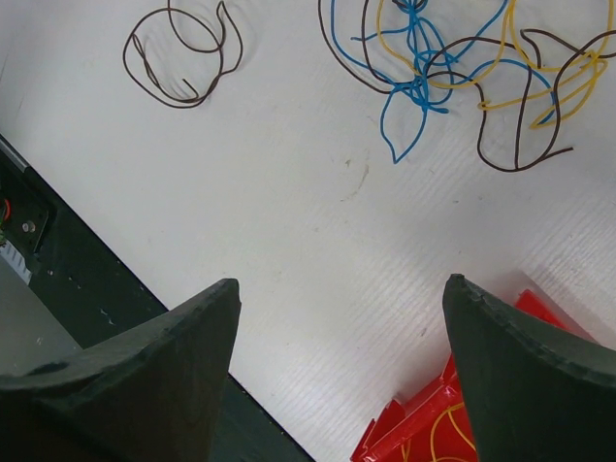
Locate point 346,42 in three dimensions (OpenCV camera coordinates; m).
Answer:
(0.029, -0.138, 0.306)

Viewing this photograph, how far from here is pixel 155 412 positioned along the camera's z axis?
0.086 m

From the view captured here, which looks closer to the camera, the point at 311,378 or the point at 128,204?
the point at 311,378

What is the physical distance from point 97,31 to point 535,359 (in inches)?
18.55

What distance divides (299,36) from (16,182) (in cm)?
38.2

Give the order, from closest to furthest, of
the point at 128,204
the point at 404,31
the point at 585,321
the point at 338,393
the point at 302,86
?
the point at 585,321, the point at 404,31, the point at 302,86, the point at 338,393, the point at 128,204

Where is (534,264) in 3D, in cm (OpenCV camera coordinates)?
(15.3, 2.3, 27.0)

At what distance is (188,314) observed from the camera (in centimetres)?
10.7

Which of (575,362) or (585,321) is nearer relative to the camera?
(575,362)

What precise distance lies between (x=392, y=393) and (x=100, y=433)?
30.2 cm

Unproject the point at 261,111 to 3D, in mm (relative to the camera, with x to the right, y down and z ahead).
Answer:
(-37, -98, 348)

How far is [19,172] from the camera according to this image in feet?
1.664

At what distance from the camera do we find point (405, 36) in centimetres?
28.6

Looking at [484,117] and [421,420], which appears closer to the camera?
[421,420]

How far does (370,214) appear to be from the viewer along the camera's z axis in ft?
1.044

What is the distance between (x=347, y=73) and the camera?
0.309 m

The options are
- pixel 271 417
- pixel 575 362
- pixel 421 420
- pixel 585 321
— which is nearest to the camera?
pixel 575 362

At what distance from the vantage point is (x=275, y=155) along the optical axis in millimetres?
348

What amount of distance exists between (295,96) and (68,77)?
0.263 meters

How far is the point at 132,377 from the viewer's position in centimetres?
7.7

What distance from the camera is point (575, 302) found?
0.261m

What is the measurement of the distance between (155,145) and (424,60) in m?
0.256

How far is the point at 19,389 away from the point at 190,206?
354 millimetres
